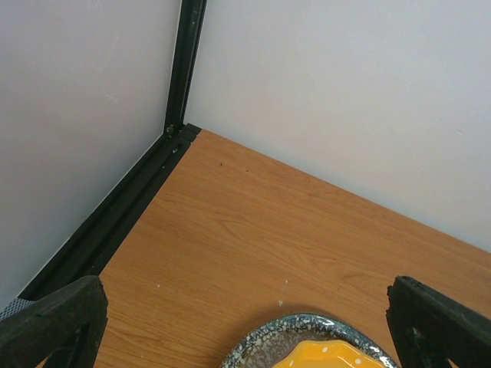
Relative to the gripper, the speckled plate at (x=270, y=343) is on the right.
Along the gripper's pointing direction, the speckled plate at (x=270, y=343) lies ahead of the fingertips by 7 inches.
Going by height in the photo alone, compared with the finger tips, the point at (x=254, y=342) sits lower.
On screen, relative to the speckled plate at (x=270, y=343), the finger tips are higher.
